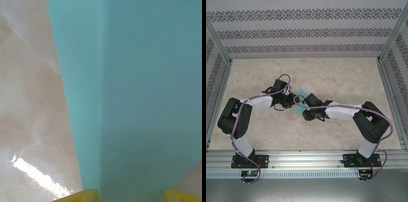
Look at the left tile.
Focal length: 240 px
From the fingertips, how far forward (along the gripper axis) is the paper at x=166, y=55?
approx. 3.8 cm
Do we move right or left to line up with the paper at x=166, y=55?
right
